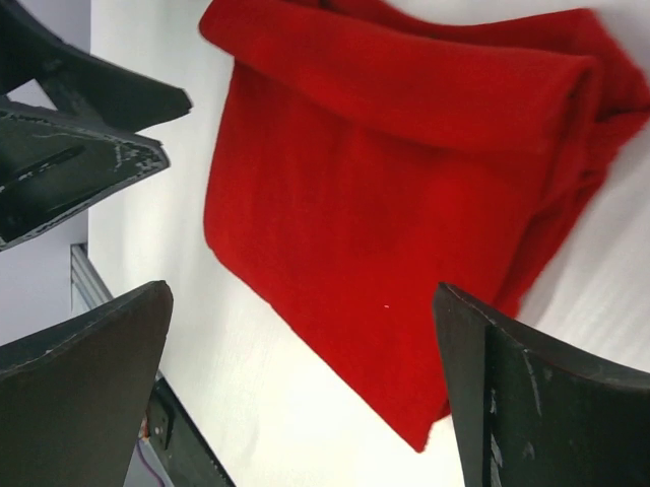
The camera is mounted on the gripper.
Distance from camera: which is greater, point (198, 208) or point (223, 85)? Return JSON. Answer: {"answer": "point (198, 208)"}
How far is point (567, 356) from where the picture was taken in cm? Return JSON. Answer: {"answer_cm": 8.4}
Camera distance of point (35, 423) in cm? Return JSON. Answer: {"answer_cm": 7.8}
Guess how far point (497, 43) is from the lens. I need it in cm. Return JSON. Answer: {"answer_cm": 19.3}
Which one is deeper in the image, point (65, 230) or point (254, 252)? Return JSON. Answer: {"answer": "point (65, 230)"}
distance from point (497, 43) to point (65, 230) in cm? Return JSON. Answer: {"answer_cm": 76.8}
